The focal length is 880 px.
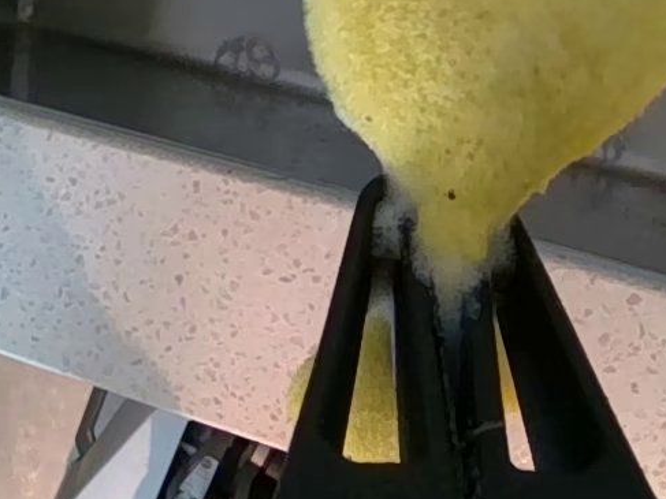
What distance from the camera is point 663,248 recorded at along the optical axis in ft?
1.11

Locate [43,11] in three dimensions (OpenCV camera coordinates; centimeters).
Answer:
(-18.8, -15.4, 57.0)

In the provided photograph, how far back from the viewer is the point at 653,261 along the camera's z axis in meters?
0.31

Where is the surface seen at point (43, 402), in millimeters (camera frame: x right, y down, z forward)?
(-482, 254, 1472)

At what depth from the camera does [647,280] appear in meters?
0.30

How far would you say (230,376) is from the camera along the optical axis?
344 millimetres

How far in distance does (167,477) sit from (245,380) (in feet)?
2.74

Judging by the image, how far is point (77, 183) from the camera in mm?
348

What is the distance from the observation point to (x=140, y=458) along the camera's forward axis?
1.13 m

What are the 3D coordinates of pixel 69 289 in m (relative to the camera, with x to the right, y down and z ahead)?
(-0.107, 0.016, 0.358)

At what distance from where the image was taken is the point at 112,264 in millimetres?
350

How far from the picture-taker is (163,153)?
0.34 metres

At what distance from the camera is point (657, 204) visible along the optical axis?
1.436 ft
